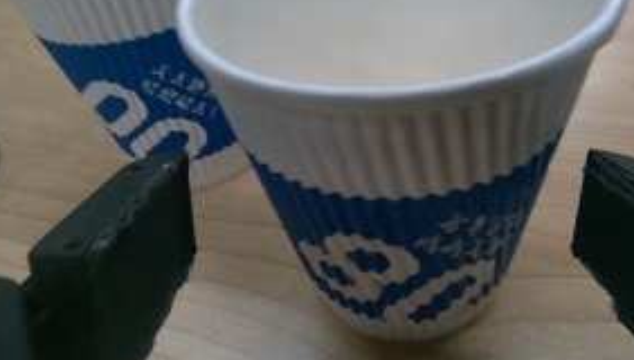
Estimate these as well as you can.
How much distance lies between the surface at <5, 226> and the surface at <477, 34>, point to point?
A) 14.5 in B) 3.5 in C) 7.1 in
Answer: C)
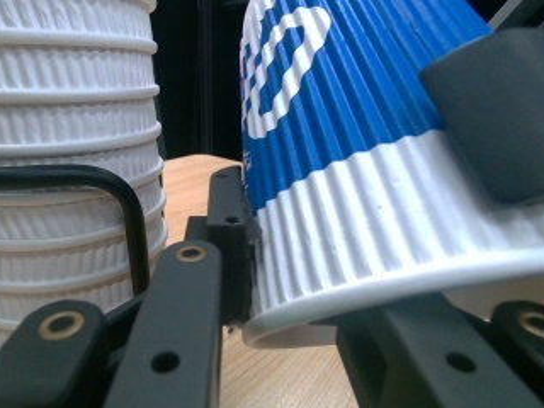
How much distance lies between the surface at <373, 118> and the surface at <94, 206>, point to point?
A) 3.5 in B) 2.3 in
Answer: A)
